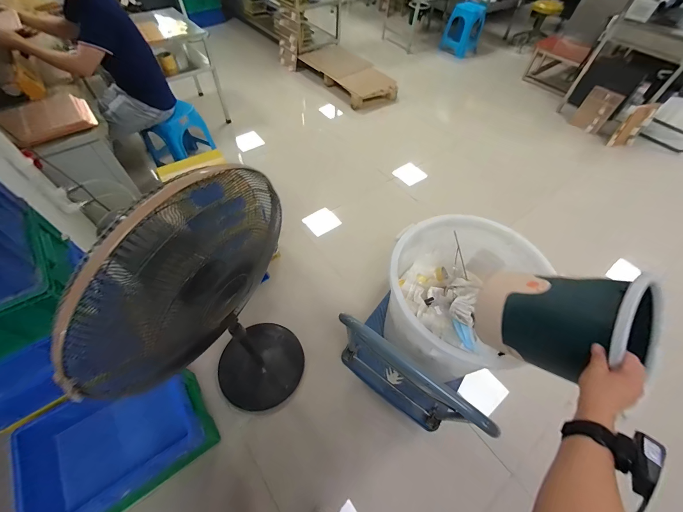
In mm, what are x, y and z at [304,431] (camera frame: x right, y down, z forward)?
(-160, 756, 1240)

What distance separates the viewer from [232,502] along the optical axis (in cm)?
107.2

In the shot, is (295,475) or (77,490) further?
(295,475)

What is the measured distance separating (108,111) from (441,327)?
1956mm

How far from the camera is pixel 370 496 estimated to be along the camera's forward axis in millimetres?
1144

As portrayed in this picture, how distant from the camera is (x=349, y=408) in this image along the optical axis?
4.271 ft

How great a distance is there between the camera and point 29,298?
681 mm

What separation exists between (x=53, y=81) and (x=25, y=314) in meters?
1.14

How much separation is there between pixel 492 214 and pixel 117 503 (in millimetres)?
2799

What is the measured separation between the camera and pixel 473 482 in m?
1.09

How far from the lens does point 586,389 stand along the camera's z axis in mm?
443

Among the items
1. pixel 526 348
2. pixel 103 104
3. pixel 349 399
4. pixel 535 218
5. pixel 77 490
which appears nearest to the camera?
pixel 526 348

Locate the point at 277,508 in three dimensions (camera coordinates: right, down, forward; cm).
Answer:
(-23.8, 94.3, 107.8)

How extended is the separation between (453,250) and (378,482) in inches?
38.76

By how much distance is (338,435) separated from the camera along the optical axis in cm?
124.6

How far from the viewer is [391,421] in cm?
127.3

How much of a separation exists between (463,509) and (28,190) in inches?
72.18

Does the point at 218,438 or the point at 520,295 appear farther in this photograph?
the point at 218,438

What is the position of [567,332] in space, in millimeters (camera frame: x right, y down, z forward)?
(405, 137, 518)

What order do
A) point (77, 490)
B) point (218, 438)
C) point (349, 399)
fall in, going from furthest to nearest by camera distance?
point (349, 399), point (218, 438), point (77, 490)

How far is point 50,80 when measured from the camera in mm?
1237

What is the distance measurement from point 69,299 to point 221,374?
108.9 cm

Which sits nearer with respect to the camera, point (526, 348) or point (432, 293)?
point (526, 348)
